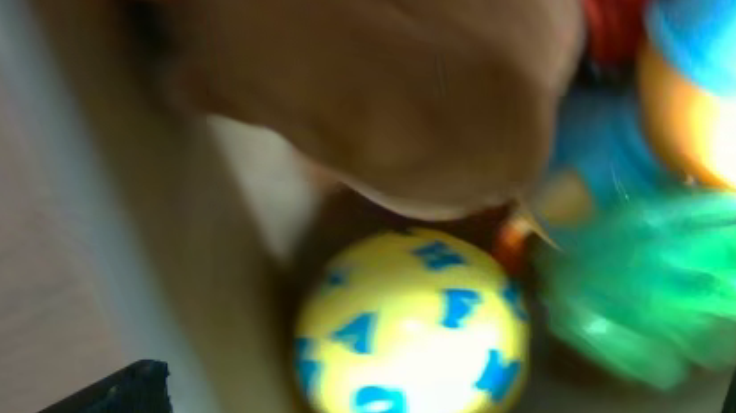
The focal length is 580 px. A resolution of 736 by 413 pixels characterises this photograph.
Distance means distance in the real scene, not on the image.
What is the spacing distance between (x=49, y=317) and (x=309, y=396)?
10.7 cm

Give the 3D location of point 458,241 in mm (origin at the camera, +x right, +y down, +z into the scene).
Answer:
(26, 10, 165)

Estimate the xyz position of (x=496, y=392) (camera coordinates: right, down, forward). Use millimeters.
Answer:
(34, 49, 150)

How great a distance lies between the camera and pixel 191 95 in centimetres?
14.8

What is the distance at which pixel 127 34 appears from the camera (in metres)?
0.155

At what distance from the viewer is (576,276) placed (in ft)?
0.499

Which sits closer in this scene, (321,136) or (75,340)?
(321,136)

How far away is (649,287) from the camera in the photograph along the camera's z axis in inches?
5.55

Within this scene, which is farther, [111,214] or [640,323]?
[640,323]

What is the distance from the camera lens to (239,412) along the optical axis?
0.417 feet

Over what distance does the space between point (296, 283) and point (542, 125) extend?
10.8 cm

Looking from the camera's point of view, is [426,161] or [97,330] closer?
[426,161]

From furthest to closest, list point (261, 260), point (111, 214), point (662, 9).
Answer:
point (261, 260) → point (662, 9) → point (111, 214)

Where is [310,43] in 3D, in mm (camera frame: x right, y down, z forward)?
(-12, -36, 128)

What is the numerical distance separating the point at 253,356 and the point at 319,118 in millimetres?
62

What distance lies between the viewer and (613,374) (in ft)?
0.540

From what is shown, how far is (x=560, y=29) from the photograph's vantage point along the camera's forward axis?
132mm

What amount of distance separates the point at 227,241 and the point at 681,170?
12.3 centimetres

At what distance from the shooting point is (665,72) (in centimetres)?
13.1

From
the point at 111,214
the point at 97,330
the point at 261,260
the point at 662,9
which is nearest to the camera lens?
the point at 111,214

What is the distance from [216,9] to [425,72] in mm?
48

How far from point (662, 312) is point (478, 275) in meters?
0.048

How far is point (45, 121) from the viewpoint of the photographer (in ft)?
0.353
